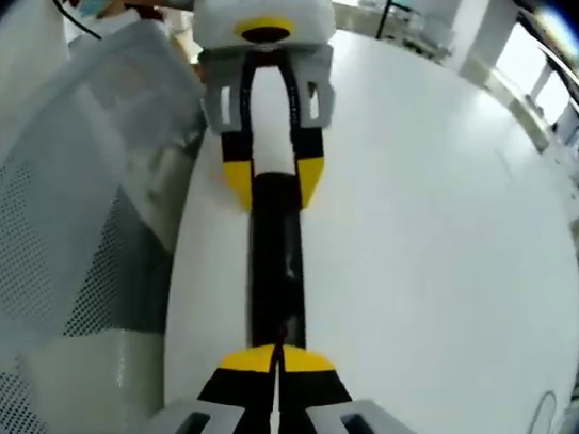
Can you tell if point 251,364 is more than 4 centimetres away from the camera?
Yes.

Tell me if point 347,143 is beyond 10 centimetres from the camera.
Yes.

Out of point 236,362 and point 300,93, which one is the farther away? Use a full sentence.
Seen from the camera, of point 236,362 and point 300,93 the further one is point 300,93.

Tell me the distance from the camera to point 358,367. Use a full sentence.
Judging by eye, point 358,367 is 14.5 centimetres from the camera.

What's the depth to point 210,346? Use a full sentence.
The camera is separated from point 210,346 by 14.2 centimetres.

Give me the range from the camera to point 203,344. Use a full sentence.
The depth of point 203,344 is 14.2 centimetres.

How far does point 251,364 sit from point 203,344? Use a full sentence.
The vector from point 203,344 to point 251,364 has a length of 8.5 centimetres.

